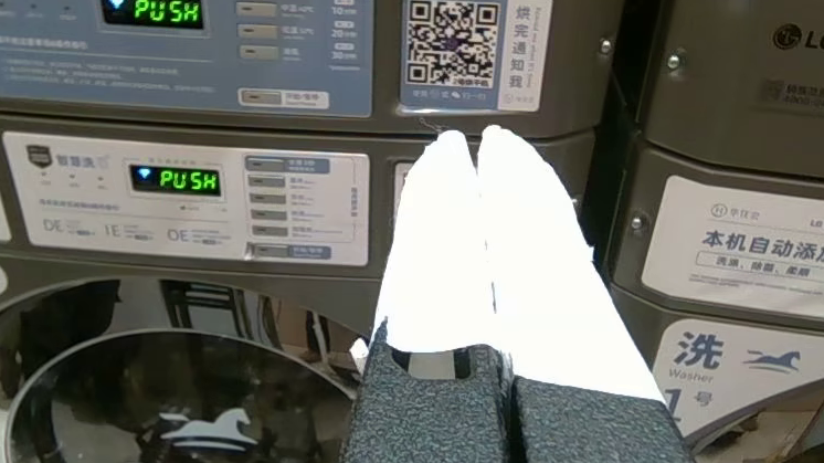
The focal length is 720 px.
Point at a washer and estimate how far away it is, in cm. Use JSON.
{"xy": [111, 273], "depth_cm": 60.0}
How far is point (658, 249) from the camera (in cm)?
56.1
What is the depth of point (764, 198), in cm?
51.7
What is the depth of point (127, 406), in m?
0.711
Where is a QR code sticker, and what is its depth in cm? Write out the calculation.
Position in the image: (454, 28)
Opposite edges: (405, 39), (498, 46)
Apparent span = √((498 - 405)² + (46 - 39)²) = 93 px
Real span ≈ 6.4 cm
Depth = focal length · real span / apparent span = 720 · 6.4 / 93 = 49.5 cm
